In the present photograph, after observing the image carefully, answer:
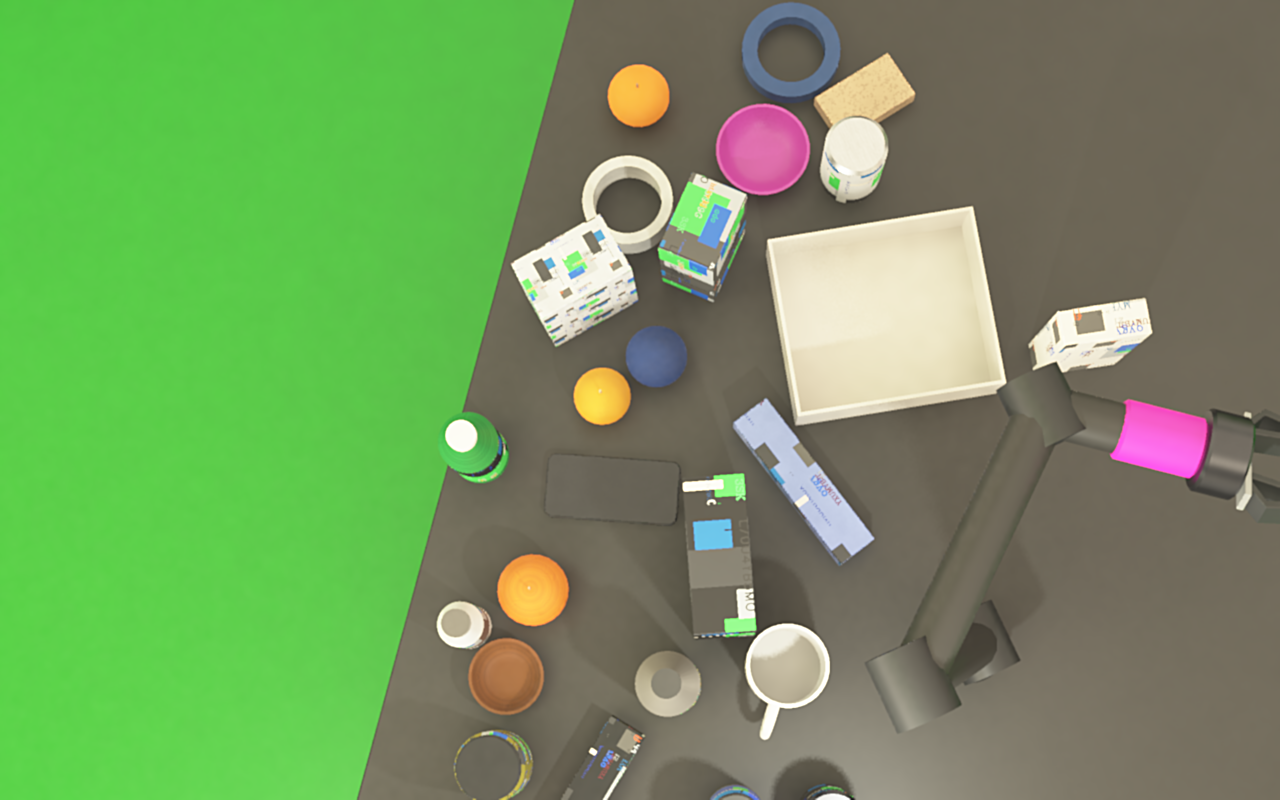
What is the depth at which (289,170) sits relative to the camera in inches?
117.08

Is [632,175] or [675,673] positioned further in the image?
[632,175]

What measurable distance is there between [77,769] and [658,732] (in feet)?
3.95

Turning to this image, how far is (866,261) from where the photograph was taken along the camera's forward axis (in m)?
2.10

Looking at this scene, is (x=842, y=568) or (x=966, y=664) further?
(x=842, y=568)

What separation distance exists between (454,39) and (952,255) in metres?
1.18

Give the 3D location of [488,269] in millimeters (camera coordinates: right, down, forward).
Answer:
(-235, -202, 2936)

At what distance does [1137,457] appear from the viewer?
1.71 m

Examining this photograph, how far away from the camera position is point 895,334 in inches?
81.97

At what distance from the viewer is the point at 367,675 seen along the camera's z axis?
2.85 m

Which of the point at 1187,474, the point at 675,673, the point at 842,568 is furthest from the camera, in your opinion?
the point at 842,568

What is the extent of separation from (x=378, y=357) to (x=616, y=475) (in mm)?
948

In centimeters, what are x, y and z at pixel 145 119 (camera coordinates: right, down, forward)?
(-78.1, -44.3, 299.7)

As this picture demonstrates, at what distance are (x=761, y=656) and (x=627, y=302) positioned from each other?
0.41 m

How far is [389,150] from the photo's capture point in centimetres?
297.2

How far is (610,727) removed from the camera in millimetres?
1996

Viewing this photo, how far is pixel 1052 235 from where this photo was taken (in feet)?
6.87

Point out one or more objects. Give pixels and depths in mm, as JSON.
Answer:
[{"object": "mug", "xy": [786, 669], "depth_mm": 2031}]
